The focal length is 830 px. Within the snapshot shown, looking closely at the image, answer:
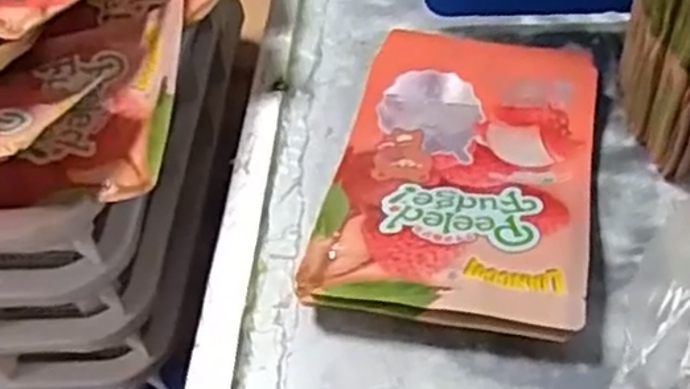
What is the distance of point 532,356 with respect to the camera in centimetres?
46.0

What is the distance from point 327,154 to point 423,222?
10.8 cm

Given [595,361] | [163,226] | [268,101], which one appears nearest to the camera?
[595,361]

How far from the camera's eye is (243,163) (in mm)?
577

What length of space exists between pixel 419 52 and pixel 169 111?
0.193m

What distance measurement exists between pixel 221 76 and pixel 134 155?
31.5 cm

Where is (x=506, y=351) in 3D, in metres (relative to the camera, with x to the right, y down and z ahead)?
(0.091, 0.088, 0.464)

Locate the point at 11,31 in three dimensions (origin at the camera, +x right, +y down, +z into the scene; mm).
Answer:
(-199, -99, 537)

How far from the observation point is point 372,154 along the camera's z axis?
0.557 meters

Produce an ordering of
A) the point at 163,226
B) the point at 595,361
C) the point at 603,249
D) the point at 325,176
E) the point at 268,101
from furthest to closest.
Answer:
the point at 163,226, the point at 268,101, the point at 325,176, the point at 603,249, the point at 595,361

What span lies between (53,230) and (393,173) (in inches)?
8.16

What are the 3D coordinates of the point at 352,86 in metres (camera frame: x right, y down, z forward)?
(0.006, -0.080, 0.623)

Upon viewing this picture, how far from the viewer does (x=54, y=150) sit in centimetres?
53.9

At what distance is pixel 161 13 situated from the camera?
60.0 cm

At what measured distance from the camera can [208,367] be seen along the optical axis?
19.16 inches

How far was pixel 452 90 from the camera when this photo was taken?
58.7 centimetres

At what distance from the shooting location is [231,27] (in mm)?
877

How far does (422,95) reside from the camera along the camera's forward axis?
1.924 feet

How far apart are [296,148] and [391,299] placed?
0.544 feet

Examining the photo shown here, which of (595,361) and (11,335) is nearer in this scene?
(595,361)

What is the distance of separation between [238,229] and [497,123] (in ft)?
0.619

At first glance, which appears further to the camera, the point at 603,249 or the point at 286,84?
the point at 286,84

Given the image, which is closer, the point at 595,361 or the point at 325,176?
the point at 595,361
